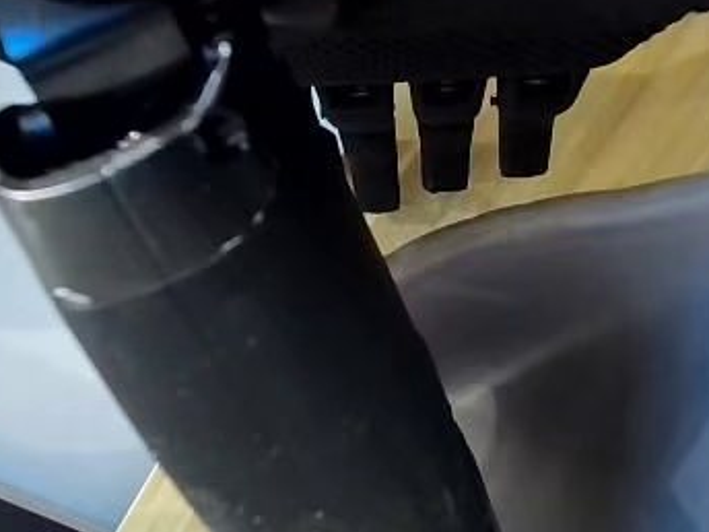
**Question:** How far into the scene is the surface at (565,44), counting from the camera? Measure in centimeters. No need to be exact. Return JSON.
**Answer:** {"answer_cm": 7}

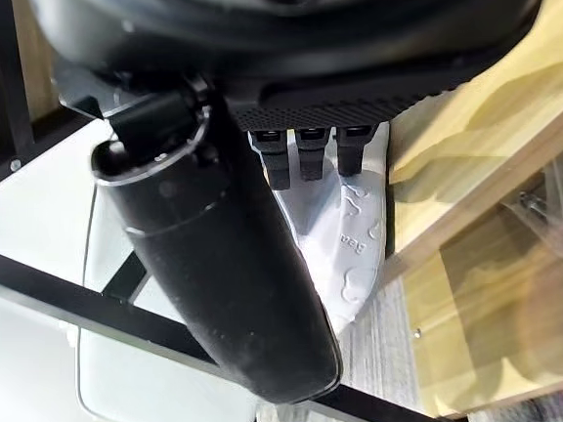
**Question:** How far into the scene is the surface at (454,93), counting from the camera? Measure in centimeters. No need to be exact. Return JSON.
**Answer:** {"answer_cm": 17}

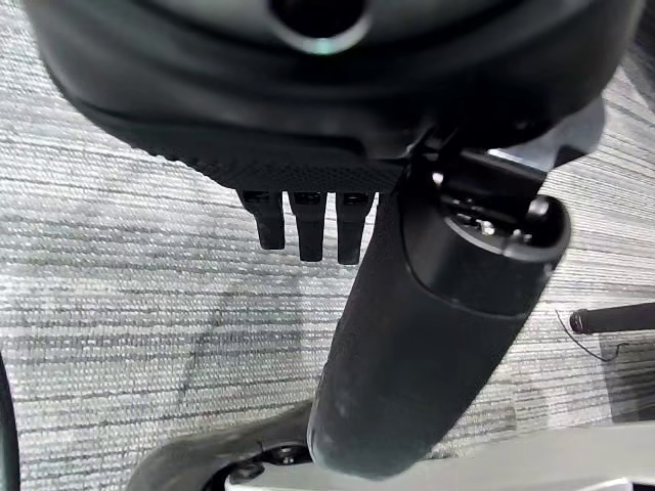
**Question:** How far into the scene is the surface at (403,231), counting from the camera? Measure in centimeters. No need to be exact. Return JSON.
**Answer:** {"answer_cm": 6}

